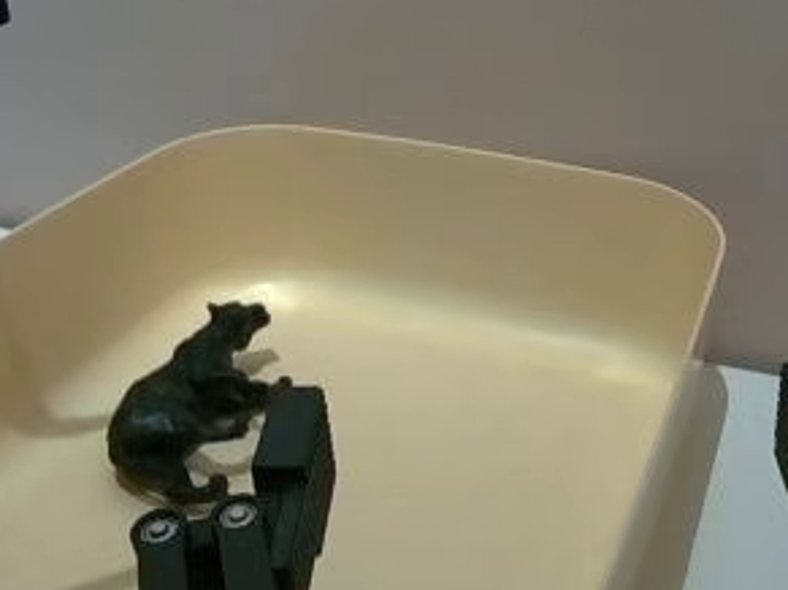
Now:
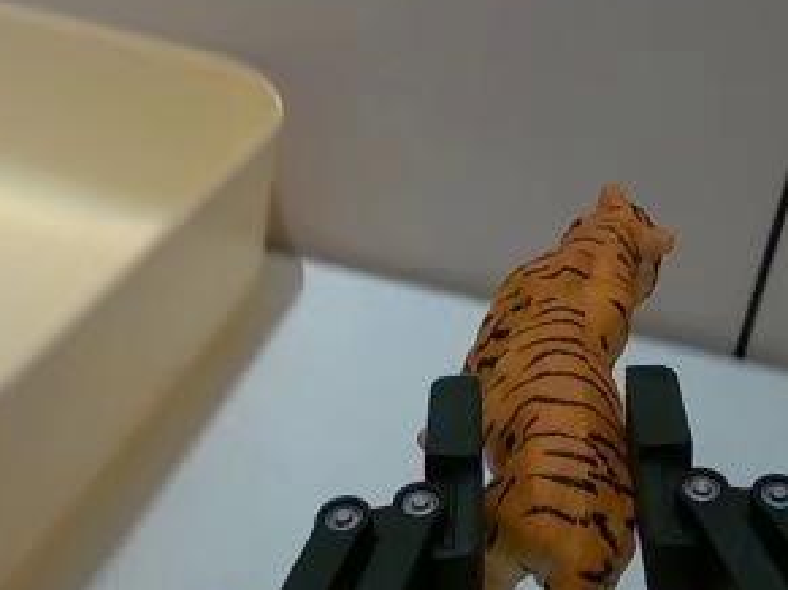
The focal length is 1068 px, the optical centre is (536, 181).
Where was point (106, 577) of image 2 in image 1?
out of view
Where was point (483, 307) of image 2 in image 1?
out of view
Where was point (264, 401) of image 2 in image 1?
[734, 519]
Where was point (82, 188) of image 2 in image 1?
[508, 307]
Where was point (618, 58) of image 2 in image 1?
out of view
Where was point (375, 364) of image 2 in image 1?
out of view
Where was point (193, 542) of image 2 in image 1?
out of view
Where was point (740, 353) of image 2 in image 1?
out of view
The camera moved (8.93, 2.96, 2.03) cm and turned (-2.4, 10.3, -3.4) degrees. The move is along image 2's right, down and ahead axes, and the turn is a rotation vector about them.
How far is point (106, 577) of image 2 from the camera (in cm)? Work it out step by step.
Match in image 1: out of view, so can't triangulate
Depth by eye ≈ 29.7 cm
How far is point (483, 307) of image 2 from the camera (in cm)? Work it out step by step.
Match in image 1: out of view, so can't triangulate
Depth by eye ≈ 44.3 cm
